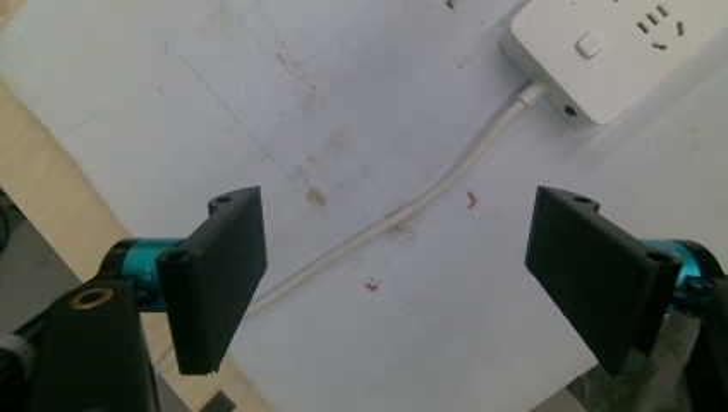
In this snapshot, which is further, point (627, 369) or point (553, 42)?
point (553, 42)

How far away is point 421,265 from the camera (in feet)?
0.905

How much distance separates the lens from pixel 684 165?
0.246 m

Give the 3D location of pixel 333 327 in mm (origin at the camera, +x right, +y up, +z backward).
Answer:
(-22, -95, -290)

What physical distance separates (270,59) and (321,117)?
60mm

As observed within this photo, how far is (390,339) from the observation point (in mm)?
284

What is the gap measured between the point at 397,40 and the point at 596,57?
0.127 m

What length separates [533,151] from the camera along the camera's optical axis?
259 millimetres

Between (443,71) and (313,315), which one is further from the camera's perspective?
(313,315)

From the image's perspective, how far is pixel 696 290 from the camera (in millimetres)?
69

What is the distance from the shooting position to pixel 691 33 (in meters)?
0.214

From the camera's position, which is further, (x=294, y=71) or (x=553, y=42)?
(x=294, y=71)

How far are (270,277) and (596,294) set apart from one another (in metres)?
0.249

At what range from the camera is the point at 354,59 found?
0.889 feet

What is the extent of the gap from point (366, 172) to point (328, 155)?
0.031 m

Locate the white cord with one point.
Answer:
[404,213]

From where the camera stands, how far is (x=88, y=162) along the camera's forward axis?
313mm

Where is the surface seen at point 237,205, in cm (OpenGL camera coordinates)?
(-3.1, 0.0, -9.2)
